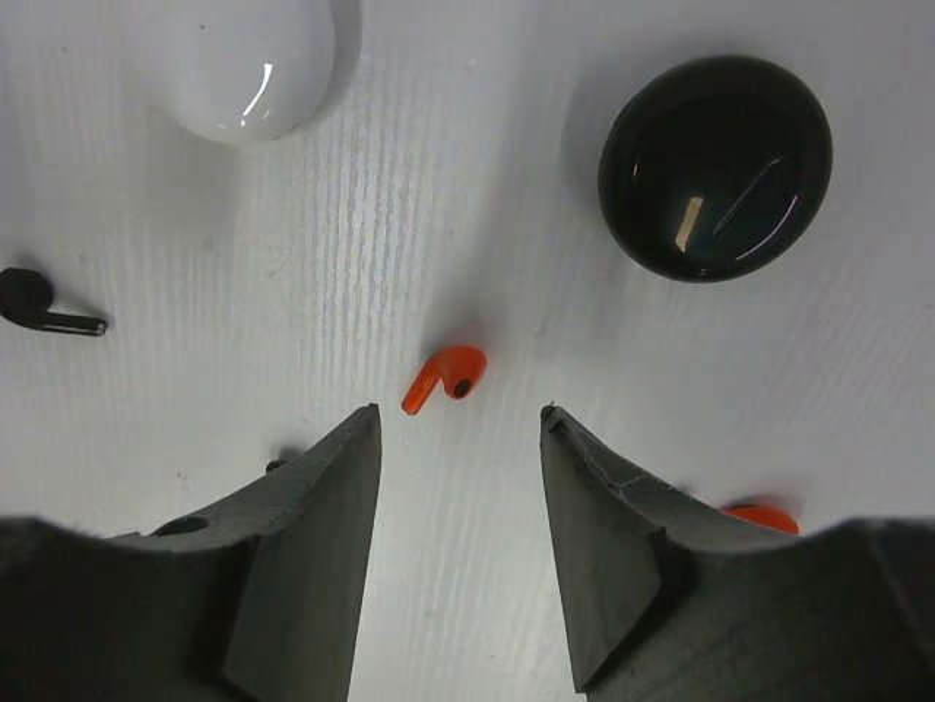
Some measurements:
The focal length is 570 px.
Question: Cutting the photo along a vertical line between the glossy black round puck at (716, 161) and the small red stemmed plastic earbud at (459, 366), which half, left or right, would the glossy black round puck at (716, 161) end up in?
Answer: Right

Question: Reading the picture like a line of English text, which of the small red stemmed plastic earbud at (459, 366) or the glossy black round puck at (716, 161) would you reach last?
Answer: The glossy black round puck

